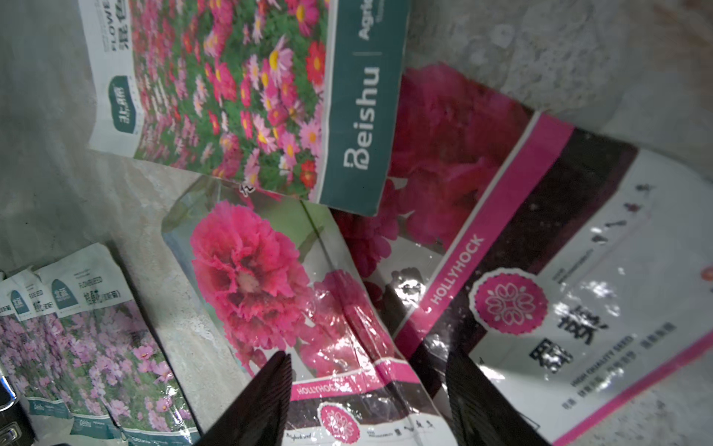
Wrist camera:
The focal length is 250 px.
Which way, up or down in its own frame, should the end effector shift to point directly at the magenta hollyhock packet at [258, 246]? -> Go up.
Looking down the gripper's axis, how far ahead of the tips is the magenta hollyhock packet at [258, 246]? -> Looks like 3.5 cm.
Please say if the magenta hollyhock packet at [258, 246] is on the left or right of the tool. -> The answer is left.
